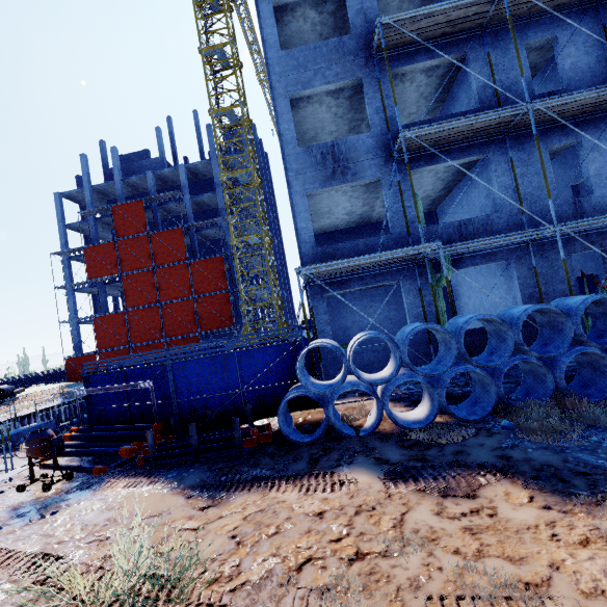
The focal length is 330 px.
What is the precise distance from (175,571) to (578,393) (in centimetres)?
881

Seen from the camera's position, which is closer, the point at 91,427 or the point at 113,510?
the point at 113,510

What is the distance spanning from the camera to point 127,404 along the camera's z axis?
10397 millimetres

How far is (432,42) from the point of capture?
12.6 m

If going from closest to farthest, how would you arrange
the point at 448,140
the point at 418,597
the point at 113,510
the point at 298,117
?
the point at 418,597 < the point at 113,510 < the point at 448,140 < the point at 298,117

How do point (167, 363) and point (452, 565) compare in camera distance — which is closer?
point (452, 565)

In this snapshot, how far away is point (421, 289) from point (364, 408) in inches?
215

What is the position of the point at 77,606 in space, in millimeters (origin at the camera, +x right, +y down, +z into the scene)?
(-2680, 3594, 3936)

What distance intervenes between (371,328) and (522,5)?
595 inches

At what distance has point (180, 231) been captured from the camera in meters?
36.7

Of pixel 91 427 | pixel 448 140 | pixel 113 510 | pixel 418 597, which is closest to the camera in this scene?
pixel 418 597

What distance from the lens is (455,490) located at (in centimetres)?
502

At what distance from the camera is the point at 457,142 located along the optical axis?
1214 centimetres

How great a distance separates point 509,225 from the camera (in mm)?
12027

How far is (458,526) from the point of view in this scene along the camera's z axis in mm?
4211

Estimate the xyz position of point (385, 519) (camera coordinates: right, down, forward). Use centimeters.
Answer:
(112, 297, 455)

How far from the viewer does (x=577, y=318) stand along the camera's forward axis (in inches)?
287

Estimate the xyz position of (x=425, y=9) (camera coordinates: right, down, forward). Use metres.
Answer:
(4.01, -9.64, 10.97)

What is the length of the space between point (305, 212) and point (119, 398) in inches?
359

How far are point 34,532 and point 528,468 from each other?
8.21 m

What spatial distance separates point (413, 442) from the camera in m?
6.88

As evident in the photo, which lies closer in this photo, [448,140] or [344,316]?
[448,140]

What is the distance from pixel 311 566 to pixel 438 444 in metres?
3.74
